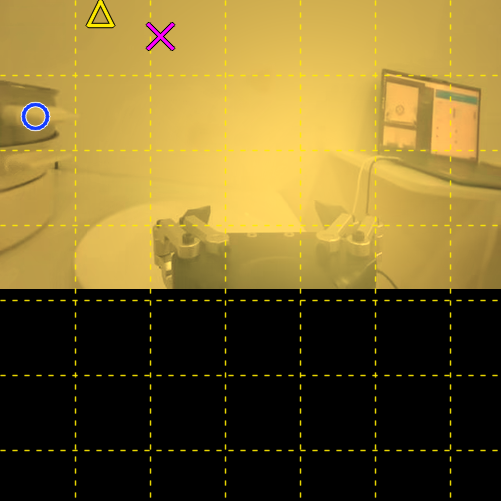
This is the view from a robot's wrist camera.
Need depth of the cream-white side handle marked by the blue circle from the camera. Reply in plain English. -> 321 mm from the camera.
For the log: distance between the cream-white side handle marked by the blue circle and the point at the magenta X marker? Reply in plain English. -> About 425 mm.
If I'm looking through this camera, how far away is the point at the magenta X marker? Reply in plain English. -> It's roughly 666 mm from the lens.
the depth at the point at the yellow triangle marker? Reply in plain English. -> About 644 mm.
